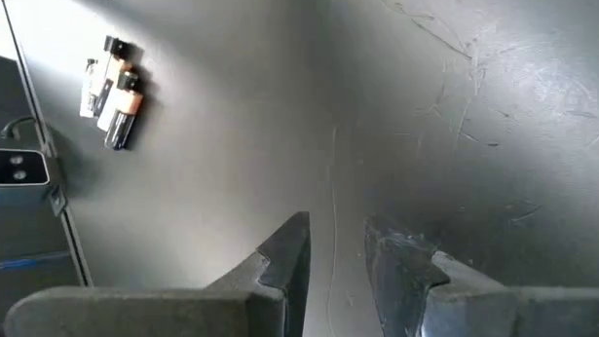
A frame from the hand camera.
Check if pixel (x=191, y=56) is closer to camera than pixel (x=41, y=138).
Options: No | Yes
Answer: Yes
What is the depth value of pixel (x=239, y=25)?
Options: 4.2 inches | 27.4 inches | 7.8 inches | 14.6 inches
Answer: 7.8 inches
Range to pixel (x=53, y=233)?
Options: 17.3 inches | 11.9 inches | 25.1 inches | 36.4 inches
Answer: 11.9 inches
Range to pixel (x=144, y=64)?
Options: 17.4 inches | 30.7 inches | 5.6 inches | 9.8 inches
Answer: 9.8 inches
For pixel (x=457, y=195) and pixel (x=89, y=280), whose distance to the camera is larger?
Options: pixel (x=457, y=195) | pixel (x=89, y=280)
Answer: pixel (x=89, y=280)
Estimate the true distance between pixel (x=239, y=25) and pixel (x=41, y=138).
Options: 6.7 inches | 11.2 inches
Answer: 11.2 inches
Q: distance between pixel (x=89, y=280) and pixel (x=53, y=233)?
Options: 4.4 inches | 2.6 inches | 7.2 inches
Answer: 2.6 inches
